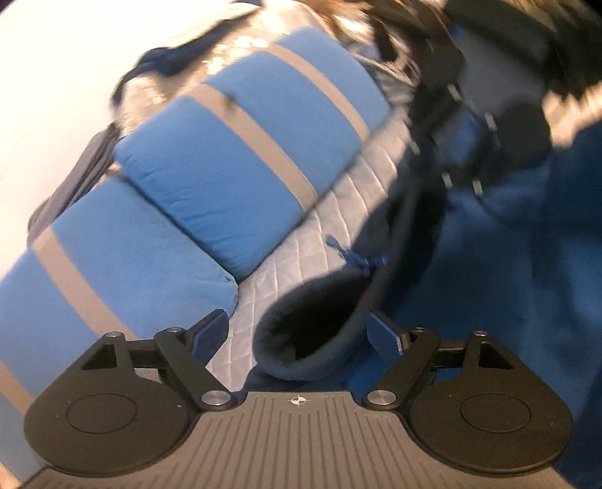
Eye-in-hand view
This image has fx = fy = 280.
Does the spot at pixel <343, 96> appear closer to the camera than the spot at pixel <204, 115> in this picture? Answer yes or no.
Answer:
No.
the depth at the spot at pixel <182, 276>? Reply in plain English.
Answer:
39.8 centimetres or so.
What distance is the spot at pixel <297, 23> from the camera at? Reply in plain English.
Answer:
About 58.3 centimetres from the camera.
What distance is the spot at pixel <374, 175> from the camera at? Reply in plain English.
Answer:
Close to 46.6 centimetres.
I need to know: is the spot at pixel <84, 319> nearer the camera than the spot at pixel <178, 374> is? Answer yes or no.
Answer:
No.
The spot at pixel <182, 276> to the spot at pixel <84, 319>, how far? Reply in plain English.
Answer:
It's about 17.2 centimetres.
